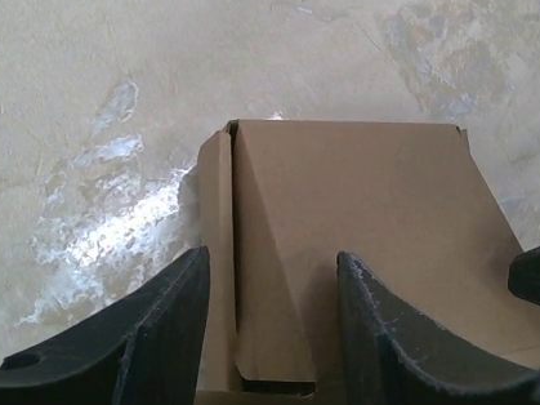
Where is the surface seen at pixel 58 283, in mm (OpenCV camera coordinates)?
(-90, 34, 220)

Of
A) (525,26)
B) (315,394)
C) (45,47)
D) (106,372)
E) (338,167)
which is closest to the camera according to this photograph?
(106,372)

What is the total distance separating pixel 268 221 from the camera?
6.62 inches

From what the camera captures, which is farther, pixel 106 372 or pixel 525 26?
pixel 525 26

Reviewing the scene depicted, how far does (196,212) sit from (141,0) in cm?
11.1

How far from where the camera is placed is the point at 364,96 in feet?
0.919

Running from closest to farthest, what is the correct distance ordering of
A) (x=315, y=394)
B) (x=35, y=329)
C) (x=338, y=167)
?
(x=315, y=394), (x=338, y=167), (x=35, y=329)

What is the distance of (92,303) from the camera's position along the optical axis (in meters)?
0.223

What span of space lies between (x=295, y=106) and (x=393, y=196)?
101 millimetres

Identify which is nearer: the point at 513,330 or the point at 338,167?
the point at 513,330

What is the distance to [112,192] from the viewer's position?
0.233 meters

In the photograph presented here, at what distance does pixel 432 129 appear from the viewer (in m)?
0.211

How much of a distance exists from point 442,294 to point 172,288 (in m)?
0.095

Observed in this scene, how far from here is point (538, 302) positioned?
154mm

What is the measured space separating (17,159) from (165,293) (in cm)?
15.0

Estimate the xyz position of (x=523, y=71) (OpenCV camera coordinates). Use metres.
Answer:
(0.169, -0.087, 0.319)

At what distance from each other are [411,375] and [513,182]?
0.895 feet

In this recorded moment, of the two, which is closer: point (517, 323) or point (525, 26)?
point (517, 323)

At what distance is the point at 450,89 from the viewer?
29.9cm

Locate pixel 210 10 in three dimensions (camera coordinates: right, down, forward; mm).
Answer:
(-31, -101, 262)

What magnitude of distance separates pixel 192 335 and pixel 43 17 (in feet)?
0.603

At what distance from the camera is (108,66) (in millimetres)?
242

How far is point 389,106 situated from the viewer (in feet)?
0.932
